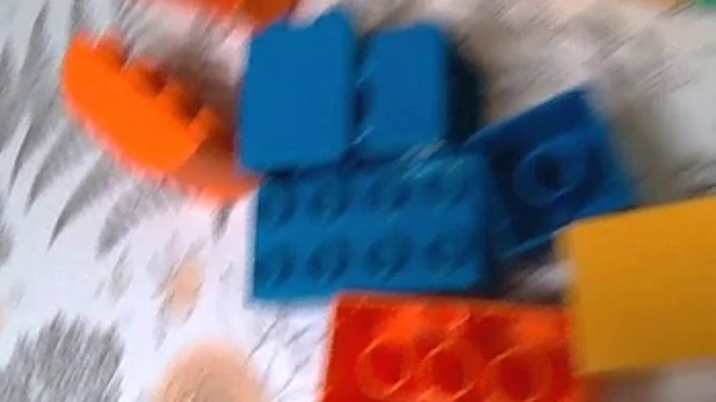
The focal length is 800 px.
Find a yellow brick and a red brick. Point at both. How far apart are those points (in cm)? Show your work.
Yellow brick: pixel (680, 282), depth ≈ 16.0 cm
Red brick: pixel (454, 374), depth ≈ 18.5 cm
Offset in the image plane ≈ 5.0 cm
Depth offset = 18.5 − 16.0 = 2.5 cm
Straight-line distance = √(offset in the image plane² + depth offset²) = √(5.0² + 2.5²) = 5.6 cm
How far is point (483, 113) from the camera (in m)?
0.216
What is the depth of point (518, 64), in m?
0.217
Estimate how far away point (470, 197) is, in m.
0.191
